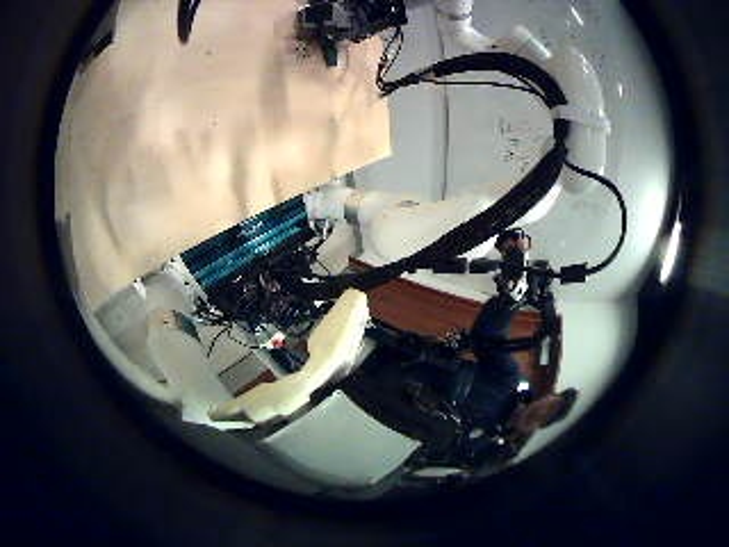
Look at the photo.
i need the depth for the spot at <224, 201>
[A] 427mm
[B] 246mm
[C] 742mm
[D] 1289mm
B
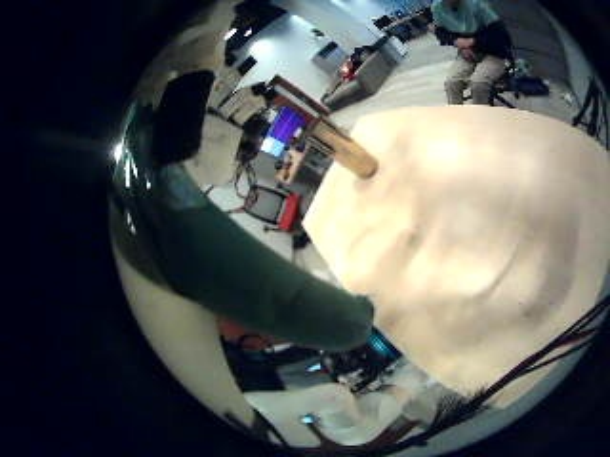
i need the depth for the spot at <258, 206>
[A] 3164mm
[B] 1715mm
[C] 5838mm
B
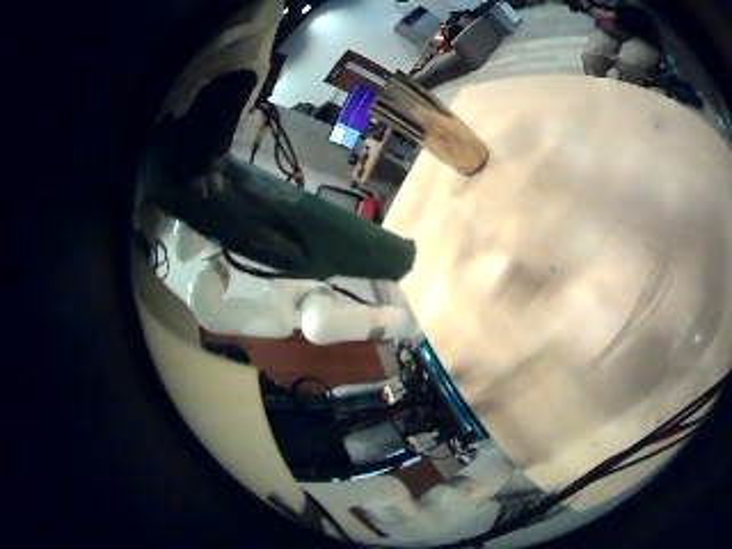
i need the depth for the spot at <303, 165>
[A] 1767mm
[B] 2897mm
A
